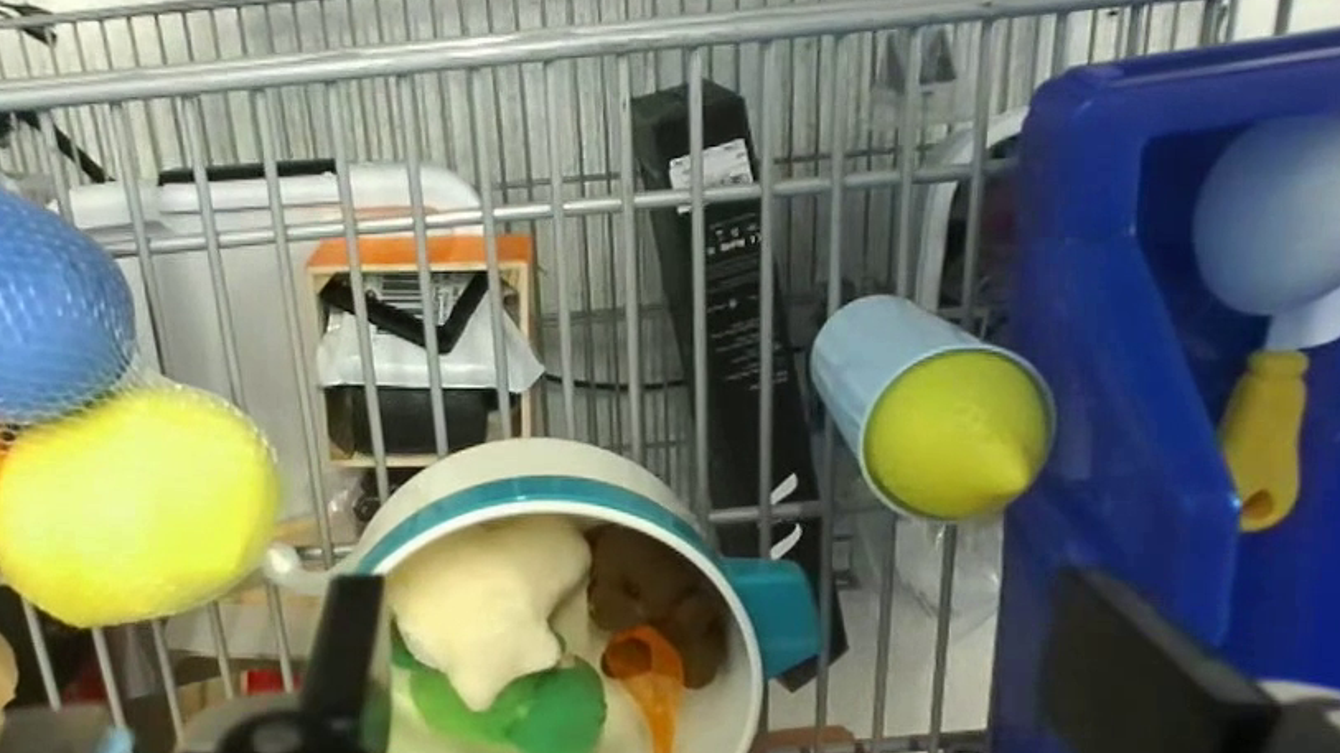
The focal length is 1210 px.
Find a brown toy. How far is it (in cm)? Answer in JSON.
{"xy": [646, 589], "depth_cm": 36.0}
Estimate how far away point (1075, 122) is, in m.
0.273
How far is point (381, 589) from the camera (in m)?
0.153
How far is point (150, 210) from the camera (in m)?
0.740
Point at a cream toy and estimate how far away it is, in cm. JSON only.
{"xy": [478, 589], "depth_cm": 35.5}
